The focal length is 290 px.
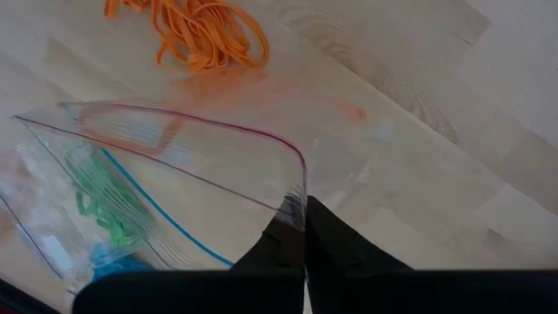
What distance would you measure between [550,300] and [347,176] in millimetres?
249

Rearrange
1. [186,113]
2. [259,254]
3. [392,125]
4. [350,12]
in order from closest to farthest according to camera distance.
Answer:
[259,254]
[350,12]
[392,125]
[186,113]

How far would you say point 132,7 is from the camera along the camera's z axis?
10.08 inches

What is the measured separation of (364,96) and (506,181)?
0.494 feet

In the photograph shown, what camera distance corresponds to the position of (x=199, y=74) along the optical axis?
0.27 m

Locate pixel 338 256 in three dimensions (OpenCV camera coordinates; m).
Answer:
(0.013, 0.022, 0.064)

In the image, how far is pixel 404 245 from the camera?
30.2 cm

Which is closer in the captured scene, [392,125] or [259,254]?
[259,254]

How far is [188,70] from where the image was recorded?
0.27m

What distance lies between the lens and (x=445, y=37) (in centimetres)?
22.8

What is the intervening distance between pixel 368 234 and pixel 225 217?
15.4 cm

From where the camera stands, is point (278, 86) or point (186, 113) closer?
point (278, 86)

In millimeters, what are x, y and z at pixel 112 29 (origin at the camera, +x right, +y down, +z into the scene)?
(-153, -117, 267)

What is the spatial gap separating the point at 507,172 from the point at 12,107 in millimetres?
500

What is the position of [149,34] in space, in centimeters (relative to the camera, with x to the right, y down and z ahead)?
(-11.7, -11.0, 26.3)

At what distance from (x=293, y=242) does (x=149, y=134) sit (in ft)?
0.89

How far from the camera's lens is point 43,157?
0.33 m

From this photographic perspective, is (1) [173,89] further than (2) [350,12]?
Yes

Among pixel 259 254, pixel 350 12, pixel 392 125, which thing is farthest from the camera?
pixel 392 125

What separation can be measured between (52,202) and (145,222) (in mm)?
124

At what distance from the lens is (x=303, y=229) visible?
0.08 metres

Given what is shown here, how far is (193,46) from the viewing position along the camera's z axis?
251 millimetres

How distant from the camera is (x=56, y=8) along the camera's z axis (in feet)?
0.88
